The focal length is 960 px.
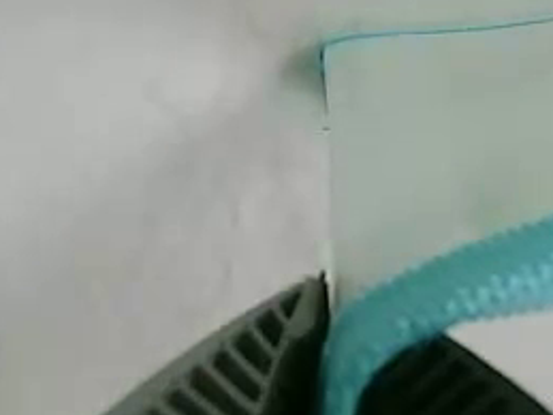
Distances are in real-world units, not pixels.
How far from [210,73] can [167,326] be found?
75 millimetres

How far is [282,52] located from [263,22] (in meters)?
0.011

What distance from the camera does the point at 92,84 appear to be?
29.3 cm

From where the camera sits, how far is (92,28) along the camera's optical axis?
0.292 metres

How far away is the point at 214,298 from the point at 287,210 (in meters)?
0.033

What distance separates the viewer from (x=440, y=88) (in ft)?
0.821

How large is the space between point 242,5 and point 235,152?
0.146ft

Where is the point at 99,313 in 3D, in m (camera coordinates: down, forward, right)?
(0.030, 0.294, -0.051)

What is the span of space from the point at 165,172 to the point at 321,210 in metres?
0.048

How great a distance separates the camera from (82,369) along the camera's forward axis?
295 mm

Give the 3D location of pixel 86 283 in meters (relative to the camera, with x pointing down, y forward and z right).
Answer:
(0.022, 0.294, -0.055)

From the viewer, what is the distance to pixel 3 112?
0.294 meters

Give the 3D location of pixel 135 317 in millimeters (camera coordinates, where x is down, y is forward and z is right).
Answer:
(32, 294, -41)

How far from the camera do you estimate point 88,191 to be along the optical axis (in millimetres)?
293

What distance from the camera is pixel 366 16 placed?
0.289 meters

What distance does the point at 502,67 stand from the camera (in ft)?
0.822

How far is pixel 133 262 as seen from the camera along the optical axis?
293 mm
